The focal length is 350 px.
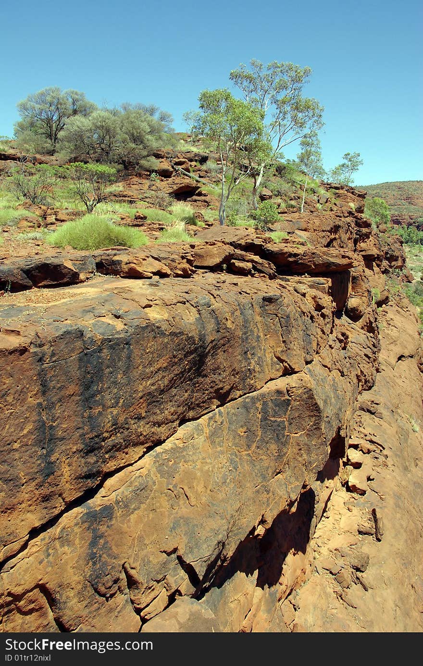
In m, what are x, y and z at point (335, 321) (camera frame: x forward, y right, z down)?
(9.12, 3.25, -0.29)

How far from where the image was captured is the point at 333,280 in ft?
29.6

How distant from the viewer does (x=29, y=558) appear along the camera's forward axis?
281cm

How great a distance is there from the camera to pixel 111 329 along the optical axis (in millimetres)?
3379

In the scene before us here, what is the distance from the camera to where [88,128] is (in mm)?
19422

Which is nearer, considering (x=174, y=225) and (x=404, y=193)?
(x=174, y=225)

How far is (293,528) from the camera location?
20.3ft

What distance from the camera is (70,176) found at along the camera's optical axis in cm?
1328

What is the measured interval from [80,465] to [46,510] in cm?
43

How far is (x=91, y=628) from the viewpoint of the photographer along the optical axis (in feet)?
10.1

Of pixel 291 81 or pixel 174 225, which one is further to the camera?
pixel 291 81

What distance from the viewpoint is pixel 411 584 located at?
654 cm

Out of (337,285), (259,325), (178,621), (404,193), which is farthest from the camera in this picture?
(404,193)

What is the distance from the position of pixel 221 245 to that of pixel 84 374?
4252 mm

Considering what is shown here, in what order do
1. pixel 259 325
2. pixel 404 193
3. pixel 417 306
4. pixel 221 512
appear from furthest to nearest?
pixel 404 193
pixel 417 306
pixel 259 325
pixel 221 512

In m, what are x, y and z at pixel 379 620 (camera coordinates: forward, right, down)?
(5.73, 2.76, 4.71)

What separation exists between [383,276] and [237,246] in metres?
14.2

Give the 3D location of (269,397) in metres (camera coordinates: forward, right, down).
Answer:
(5.16, 0.86, 0.96)

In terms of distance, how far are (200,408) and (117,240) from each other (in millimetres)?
4449

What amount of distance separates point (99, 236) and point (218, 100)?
12.4m

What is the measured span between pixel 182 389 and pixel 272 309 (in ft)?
7.26

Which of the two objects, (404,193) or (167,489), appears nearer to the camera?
(167,489)

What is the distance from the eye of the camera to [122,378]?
3.42m
